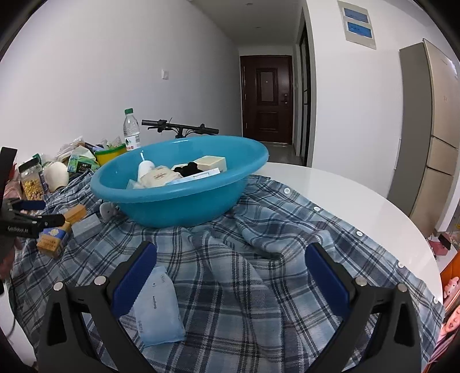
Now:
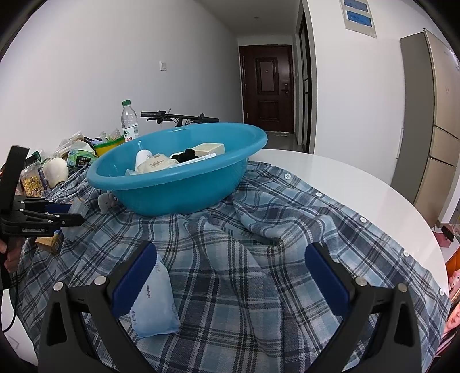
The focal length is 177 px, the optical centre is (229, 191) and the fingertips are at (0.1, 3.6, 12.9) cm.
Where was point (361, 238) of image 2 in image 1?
[357, 252]
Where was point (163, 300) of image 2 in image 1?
[169, 310]
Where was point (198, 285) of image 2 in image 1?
[202, 296]
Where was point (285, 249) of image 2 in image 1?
[286, 263]
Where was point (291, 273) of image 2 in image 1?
[290, 284]
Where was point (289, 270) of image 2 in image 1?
[288, 282]
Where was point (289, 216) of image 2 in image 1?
[289, 232]
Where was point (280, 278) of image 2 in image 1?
[280, 290]
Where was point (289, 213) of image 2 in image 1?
[289, 229]
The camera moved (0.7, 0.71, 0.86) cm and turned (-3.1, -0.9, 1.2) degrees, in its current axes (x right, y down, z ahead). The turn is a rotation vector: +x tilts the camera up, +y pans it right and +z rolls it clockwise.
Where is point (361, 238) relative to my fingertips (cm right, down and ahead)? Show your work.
Same point in image 1: (357, 252)
Lens distortion: too large to triangulate
Estimated depth ≈ 17.2 cm
Right of the camera ≈ 16.8 cm
Down from the camera ≈ 6.0 cm
From the fingertips = (right, down, depth) - fingertips = (16.8, 6.0, 17.2) - (0.1, 3.6, 12.9) = (16.7, 2.4, 4.3) cm
Between the fingers? no
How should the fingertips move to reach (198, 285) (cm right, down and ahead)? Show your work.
Same point in image 1: (202, 296)
Lens distortion: large, but it has little effect on this depth
Without the rotation = (202, 296) rotated by (3.1, 0.9, -1.2) degrees = (208, 284)
Disparity in x = 208 - 198 = 10 px
Pixels from centre = 208 - 229 = -21 px
Depth = (focal length · move right - pixels from centre · move ahead) / disparity = (177 · 0.7 - (-21) · 0.86) / 10 = (123.9 - (-18.06)) / 10 = 141.96 / 10 = 14.2 cm
Right of the camera ≈ -2.8 cm
Down from the camera ≈ 8.5 cm
From the fingertips = (right, down, depth) - fingertips = (-2.8, 8.5, 14.2) - (0.1, 3.6, 12.9) = (-2.9, 4.9, 1.3) cm
Between the fingers? no
